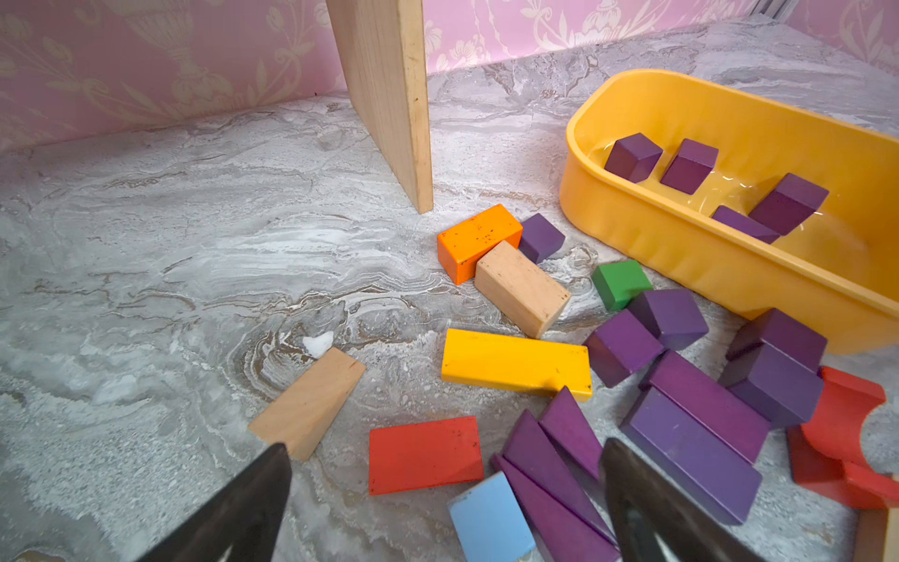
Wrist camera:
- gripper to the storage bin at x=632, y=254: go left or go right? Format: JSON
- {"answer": "right"}
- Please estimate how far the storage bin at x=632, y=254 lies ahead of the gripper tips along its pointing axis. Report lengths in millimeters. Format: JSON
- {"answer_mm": 160}
